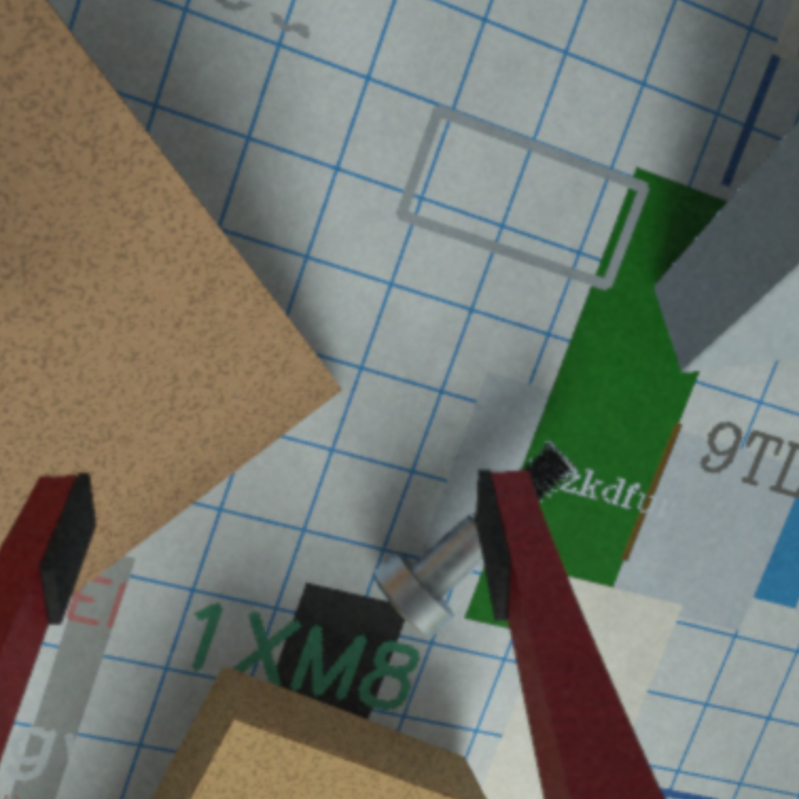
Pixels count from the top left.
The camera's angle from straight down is 23 deg.
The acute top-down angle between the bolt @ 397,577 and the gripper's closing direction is 41 deg.
